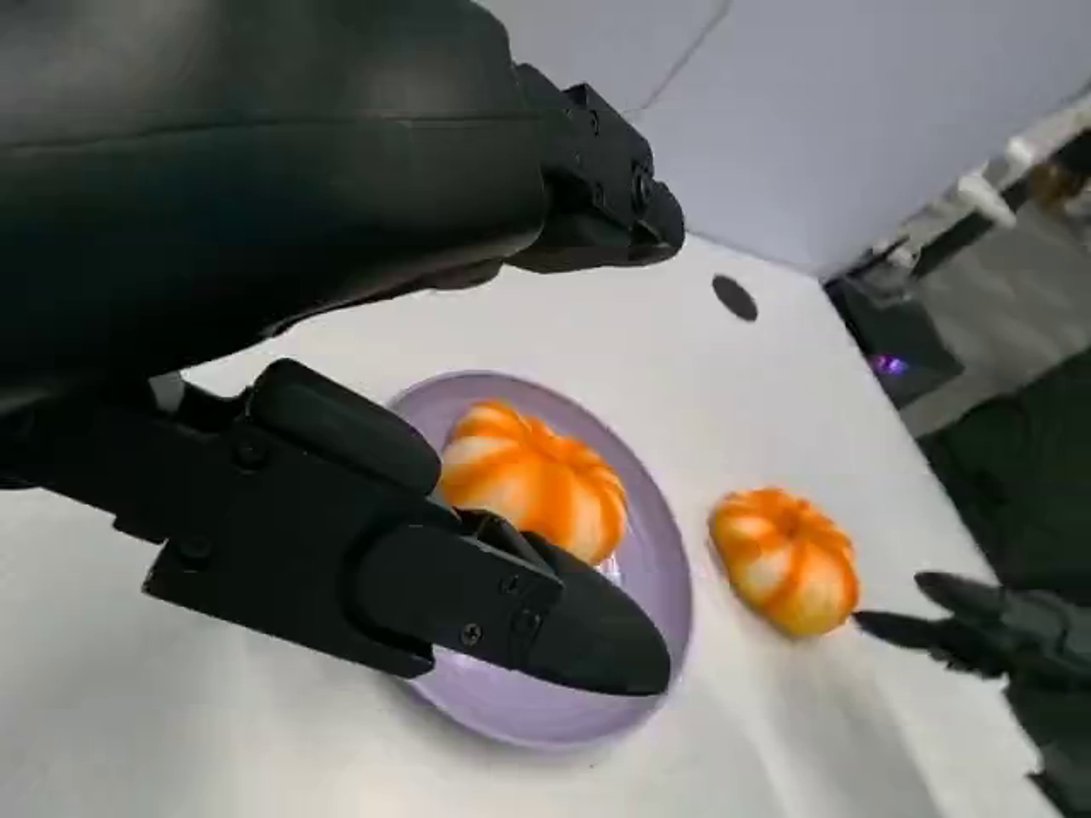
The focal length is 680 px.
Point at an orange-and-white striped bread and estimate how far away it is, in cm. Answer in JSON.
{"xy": [532, 483], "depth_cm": 30.3}
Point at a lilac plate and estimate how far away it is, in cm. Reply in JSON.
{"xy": [657, 588], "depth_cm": 37.9}
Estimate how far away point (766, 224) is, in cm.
65.7
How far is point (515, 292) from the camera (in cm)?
47.1
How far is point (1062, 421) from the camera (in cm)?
61.4
